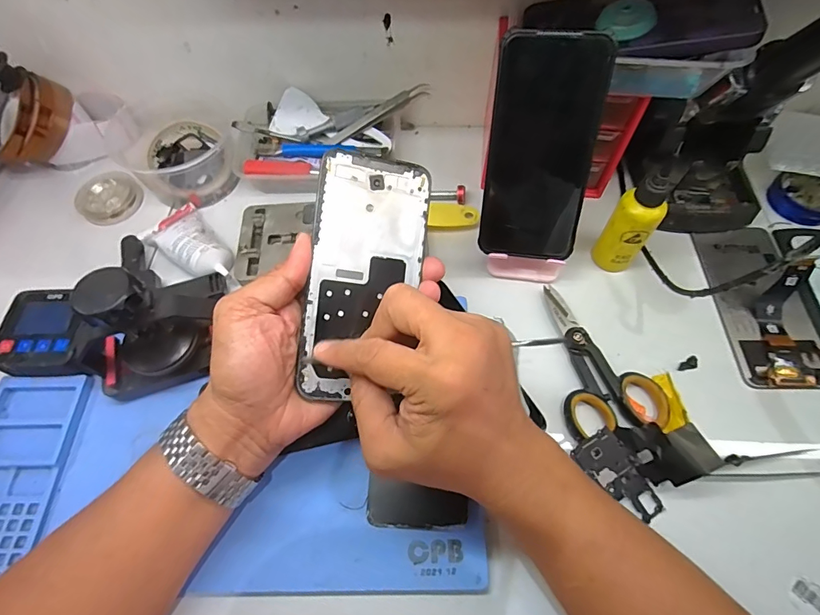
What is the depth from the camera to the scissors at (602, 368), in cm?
35.9
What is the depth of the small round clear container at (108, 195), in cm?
45.9
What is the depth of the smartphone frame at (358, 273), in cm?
28.7
